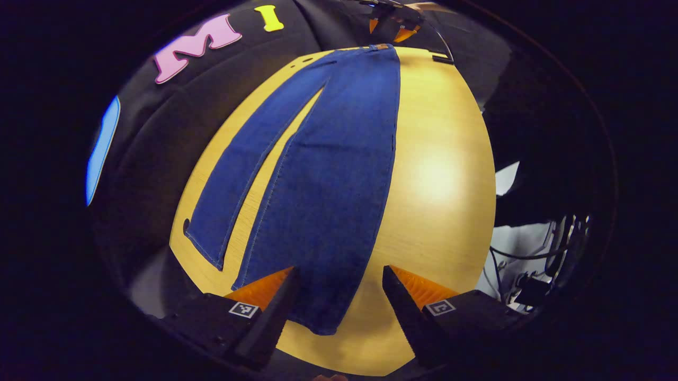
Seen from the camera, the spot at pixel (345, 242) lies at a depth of 20.1 cm.
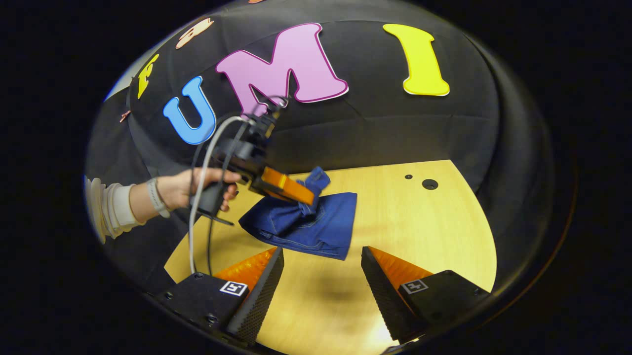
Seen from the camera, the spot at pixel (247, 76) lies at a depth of 35.6 cm.
